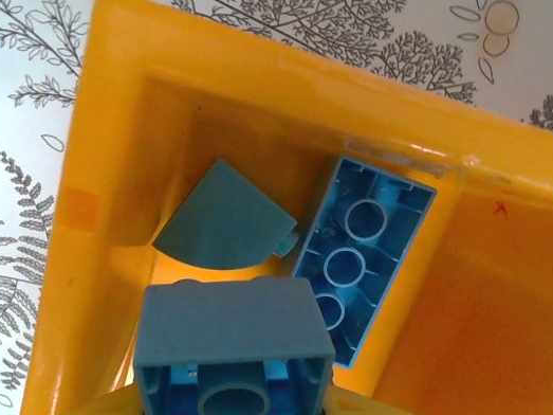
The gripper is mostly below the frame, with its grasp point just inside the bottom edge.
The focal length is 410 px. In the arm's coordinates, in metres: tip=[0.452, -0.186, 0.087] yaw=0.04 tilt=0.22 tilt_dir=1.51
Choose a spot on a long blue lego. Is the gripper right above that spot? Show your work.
Long blue lego: at (362, 254)
Spot straight below the gripper: (233, 405)
Gap right in the picture ~ 0.043 m
Gap up in the picture ~ 0.024 m
Picture right, in the arm's axes = (cos(yaw), sin(yaw)) = (cos(0.04), sin(0.04)) = (0.999, 0.040)
Picture up, in the arm's axes = (-sin(yaw), cos(yaw)) = (-0.040, 0.999)
Move = gap right * picture right + gap up * picture up = 0.043 * (0.999, 0.040) + 0.024 * (-0.040, 0.999) = (0.042, 0.026) m
Goal = tip + move = (0.452, -0.186) + (0.042, 0.026) = (0.494, -0.160) m
Length of the move = sqrt(0.042**2 + 0.026**2) = 0.049 m
Lined up (within 0.02 m)? 0.049 >= 0.02, so no
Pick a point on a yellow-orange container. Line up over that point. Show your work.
Yellow-orange container: at (122, 159)
Spot straight below the gripper: (233, 405)
Gap right in the picture ~ -0.019 m
Gap up in the picture ~ 0.056 m
Picture right, in the arm's axes = (cos(yaw), sin(yaw)) = (cos(0.04), sin(0.04)) = (0.999, 0.040)
Picture up, in the arm's axes = (-sin(yaw), cos(yaw)) = (-0.040, 0.999)
Move = gap right * picture right + gap up * picture up = -0.019 * (0.999, 0.040) + 0.056 * (-0.040, 0.999) = (-0.021, 0.055) m
Goal = tip + move = (0.452, -0.186) + (-0.021, 0.055) = (0.431, -0.131) m
Length of the move = sqrt((-0.021)**2 + 0.055**2) = 0.059 m
Lined up already (within 0.02 m)? 0.059 >= 0.02, so no
